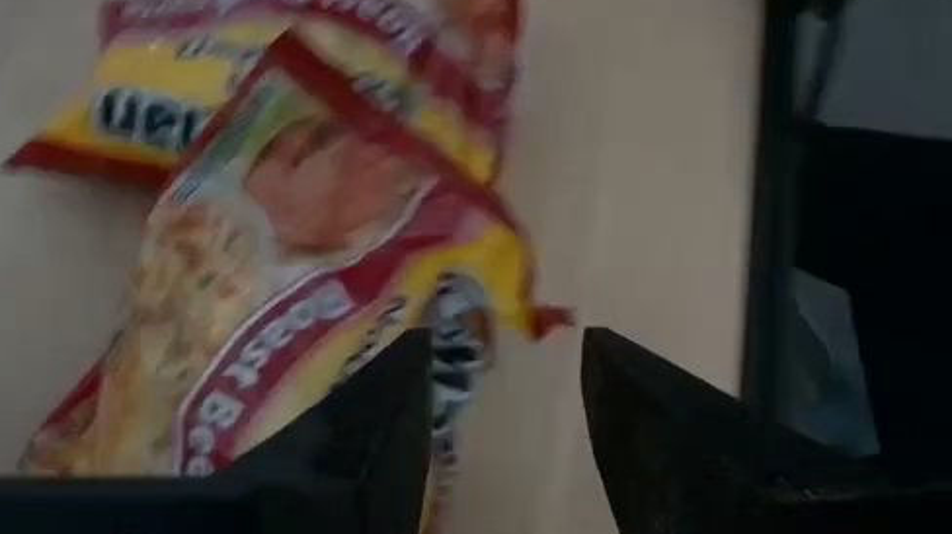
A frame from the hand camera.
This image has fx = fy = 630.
Query: lateral delta fingertips to the red-and-yellow noodle packet located at (x=287, y=264)
Result: Should be 0.052 m to the left.
Query: What distance along the pointing axis separates the jaws from the red-and-yellow noodle packet located at (x=287, y=264)?
Result: 0.047 m or so.
